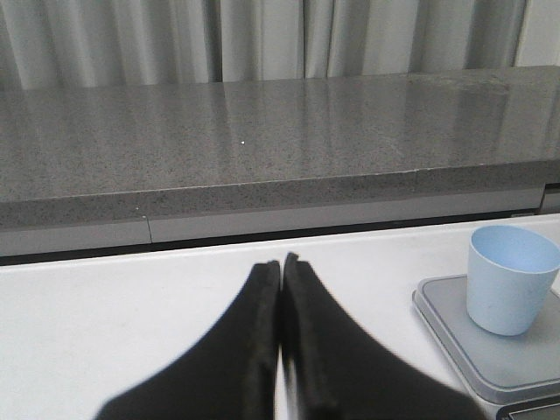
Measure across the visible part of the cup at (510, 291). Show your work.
True span ≈ 9.8 cm
Edges: (505, 334), (518, 227)
Apparent span = sqrt((518 - 505)^2 + (334 - 227)^2) = 108 px
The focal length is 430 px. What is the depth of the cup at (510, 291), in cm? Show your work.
Distance = focal length * true span / apparent span = 430 * 9.8 / 108 = 39.0 cm
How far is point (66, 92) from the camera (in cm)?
101.6
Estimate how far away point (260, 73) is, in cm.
111.9
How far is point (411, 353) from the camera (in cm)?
43.1
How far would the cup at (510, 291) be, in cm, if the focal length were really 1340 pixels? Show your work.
Distance = focal length * true span / apparent span = 1340 * 9.8 / 108 = 121.6 cm
